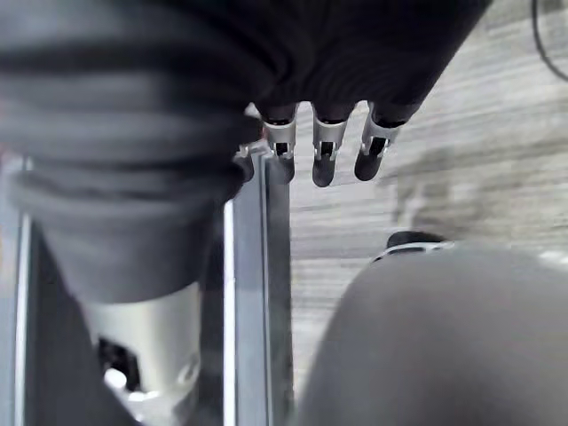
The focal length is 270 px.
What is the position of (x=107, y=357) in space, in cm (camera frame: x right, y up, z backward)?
(-5.0, -4.0, -8.0)

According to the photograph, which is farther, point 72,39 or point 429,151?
point 429,151

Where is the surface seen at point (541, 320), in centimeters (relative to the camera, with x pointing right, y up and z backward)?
(11.5, -4.2, -11.4)

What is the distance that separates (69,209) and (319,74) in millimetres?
66

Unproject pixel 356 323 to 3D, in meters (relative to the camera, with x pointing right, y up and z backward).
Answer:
(0.044, -0.055, -0.146)

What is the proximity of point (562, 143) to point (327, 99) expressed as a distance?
0.622 metres

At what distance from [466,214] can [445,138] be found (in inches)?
6.05

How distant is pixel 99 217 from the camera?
5.5 centimetres

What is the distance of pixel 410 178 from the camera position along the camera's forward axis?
55.4cm

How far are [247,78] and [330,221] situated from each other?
1.882 ft

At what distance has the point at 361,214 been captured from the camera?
0.592 metres

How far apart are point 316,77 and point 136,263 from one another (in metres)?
0.067

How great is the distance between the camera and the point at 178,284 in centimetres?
7.2

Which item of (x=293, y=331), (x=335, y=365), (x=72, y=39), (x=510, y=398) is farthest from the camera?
(x=293, y=331)

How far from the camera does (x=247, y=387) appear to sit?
0.531m

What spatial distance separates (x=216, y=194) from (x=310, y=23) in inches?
1.68

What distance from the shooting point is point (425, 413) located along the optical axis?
10.7 centimetres

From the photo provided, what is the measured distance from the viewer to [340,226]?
0.611 m

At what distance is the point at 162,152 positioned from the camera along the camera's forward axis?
0.051 m

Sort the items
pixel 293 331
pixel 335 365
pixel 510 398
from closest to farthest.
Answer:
1. pixel 510 398
2. pixel 335 365
3. pixel 293 331

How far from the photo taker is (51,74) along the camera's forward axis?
0.042m

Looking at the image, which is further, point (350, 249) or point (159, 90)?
point (350, 249)
